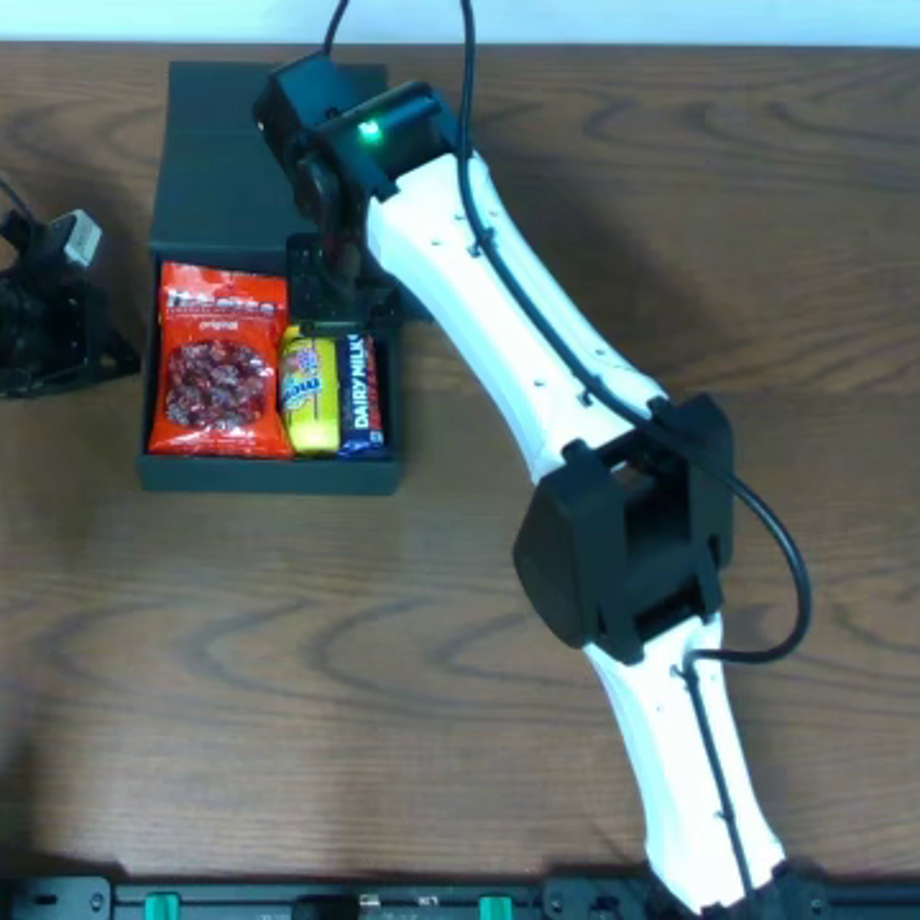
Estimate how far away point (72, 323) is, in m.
0.822
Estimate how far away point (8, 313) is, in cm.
78.7
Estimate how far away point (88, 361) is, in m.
0.809
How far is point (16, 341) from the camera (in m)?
0.796
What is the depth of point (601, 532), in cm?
52.8
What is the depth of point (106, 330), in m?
0.881
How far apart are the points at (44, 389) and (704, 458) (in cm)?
49.6
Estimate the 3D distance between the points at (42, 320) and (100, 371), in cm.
6.7
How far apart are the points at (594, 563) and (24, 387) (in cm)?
47.3
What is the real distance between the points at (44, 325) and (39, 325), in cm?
0.5
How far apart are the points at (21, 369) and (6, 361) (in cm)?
1.8
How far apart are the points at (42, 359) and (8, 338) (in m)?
0.035
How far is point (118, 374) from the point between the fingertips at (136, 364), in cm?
3.4
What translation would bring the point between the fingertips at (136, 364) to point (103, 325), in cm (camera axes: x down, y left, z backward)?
-2.5, 1.9, 4.4
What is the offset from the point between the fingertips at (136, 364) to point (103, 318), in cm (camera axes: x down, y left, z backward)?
-3.0, 1.8, 4.8
